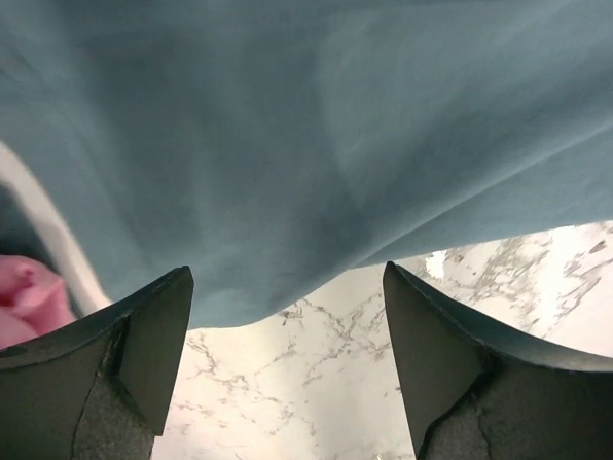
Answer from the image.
<question>How far ahead of the fingertips, along the approach axis, is the cloth at (274,135)? Roughly is fine.</question>
<answer>Approx. 5 centimetres.</answer>
